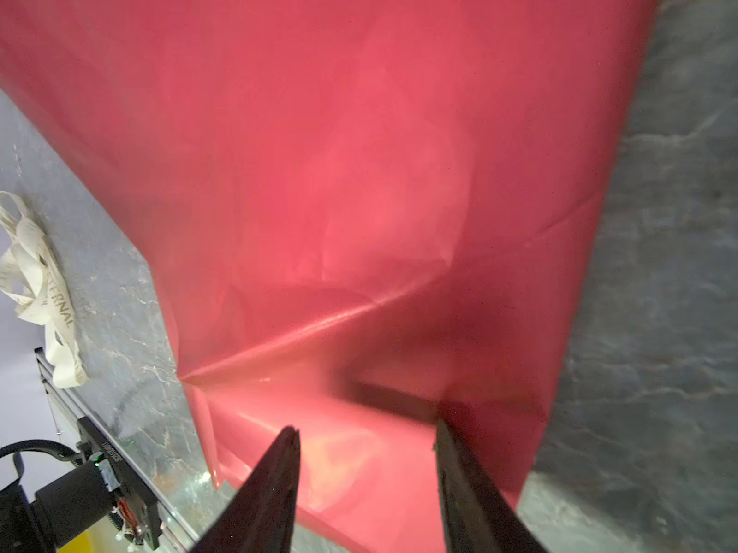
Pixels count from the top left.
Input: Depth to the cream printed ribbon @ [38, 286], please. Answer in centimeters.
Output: 35.8cm
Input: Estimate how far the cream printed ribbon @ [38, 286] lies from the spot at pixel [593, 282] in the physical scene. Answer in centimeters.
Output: 52.2cm
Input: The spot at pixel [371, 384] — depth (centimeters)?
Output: 10.9cm
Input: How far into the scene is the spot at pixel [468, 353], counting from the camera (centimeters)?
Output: 9.0cm
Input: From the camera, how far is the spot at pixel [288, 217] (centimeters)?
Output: 9.6cm
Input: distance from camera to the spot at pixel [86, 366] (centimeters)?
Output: 36.5cm
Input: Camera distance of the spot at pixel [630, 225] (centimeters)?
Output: 6.9cm
